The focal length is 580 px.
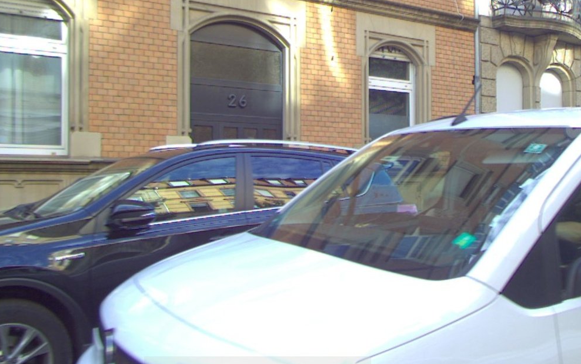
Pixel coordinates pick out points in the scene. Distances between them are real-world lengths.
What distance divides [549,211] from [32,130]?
7133 mm

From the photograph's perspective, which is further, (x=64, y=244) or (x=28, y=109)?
(x=28, y=109)

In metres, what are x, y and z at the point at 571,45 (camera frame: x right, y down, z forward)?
(5.96, -2.77, 11.87)

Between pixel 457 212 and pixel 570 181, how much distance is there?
1.48 meters

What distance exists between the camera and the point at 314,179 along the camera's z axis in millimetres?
3245

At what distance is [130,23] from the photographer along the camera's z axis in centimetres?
760

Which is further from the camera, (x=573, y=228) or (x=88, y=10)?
(x=88, y=10)

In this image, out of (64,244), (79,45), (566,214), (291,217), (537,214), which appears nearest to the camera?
(537,214)

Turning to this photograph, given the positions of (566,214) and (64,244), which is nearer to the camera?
(566,214)

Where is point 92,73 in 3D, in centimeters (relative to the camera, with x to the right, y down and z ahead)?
(-246, -130, 736)

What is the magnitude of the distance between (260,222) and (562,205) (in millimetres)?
1583

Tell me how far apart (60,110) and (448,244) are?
5.70 metres

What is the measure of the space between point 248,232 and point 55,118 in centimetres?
525

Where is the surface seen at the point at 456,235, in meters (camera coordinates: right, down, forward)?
(1.00, 0.31, 3.43)

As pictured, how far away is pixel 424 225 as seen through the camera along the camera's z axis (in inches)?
143

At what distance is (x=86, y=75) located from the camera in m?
7.35

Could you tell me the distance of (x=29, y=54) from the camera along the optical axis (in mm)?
7665

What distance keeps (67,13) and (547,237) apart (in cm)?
665

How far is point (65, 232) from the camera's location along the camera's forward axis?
363cm

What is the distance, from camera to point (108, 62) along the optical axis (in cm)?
747

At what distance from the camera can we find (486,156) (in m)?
2.54

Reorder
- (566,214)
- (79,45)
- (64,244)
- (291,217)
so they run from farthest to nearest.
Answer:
(79,45)
(64,244)
(291,217)
(566,214)

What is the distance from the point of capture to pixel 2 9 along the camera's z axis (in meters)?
7.18
